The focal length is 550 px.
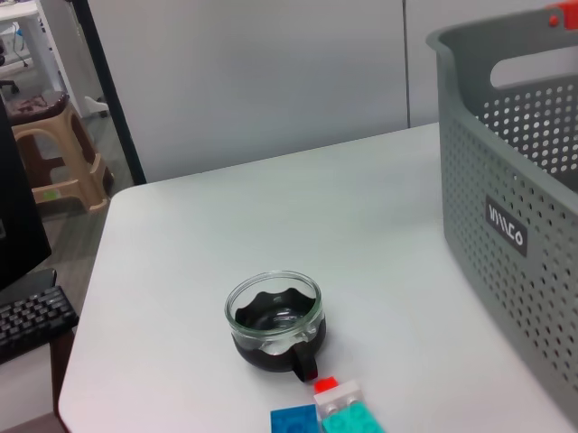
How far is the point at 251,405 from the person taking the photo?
399 mm

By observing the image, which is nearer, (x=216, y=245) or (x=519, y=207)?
(x=519, y=207)

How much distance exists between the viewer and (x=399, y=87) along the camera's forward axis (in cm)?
77.0

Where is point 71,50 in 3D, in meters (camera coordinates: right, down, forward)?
(-1.408, -1.068, 3.494)

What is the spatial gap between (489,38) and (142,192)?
1.562 feet

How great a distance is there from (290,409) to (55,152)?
2.65 meters

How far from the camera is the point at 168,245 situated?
24.08 inches

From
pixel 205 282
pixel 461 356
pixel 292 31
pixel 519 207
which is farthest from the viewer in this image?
pixel 292 31

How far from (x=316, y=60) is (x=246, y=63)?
0.310 ft

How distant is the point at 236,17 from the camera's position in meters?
0.70

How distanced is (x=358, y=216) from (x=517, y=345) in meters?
0.24

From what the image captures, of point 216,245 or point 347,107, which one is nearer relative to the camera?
point 216,245

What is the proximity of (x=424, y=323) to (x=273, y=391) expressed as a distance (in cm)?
13.2

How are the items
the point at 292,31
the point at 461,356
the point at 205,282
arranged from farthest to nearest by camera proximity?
the point at 292,31
the point at 205,282
the point at 461,356

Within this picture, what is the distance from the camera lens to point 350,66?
74.7cm

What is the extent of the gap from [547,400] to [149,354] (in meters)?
0.31

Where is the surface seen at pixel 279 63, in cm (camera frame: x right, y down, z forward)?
(-2.0, -20.9, 73.5)

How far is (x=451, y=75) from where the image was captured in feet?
1.32

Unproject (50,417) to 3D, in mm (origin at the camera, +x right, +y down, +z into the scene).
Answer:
(-311, 253, 704)

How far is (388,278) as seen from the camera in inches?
19.62

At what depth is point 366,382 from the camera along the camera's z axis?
40.0cm

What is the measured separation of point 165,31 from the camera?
0.70m

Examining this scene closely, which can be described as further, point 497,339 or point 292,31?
point 292,31
